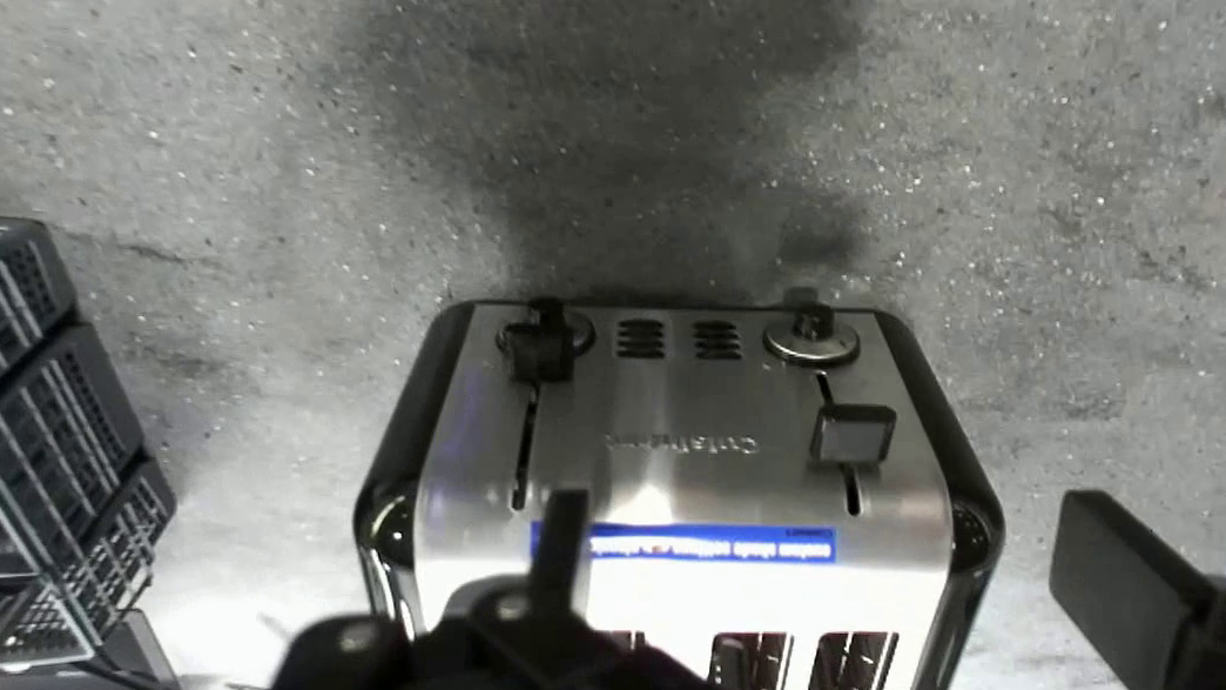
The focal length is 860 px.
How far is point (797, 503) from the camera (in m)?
0.348
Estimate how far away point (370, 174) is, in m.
0.444
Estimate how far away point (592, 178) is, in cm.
44.8
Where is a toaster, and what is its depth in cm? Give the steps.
Location: (681, 483)
Edge pixels: (394, 412), (999, 557)
Size in the image = √((999 - 394)² + (557 - 412)²) = 622 px
Physical size ≈ 27.2 cm
Distance from the camera = focal length · physical size / size in the image = 860 · 27.2 / 622 = 37.6 cm
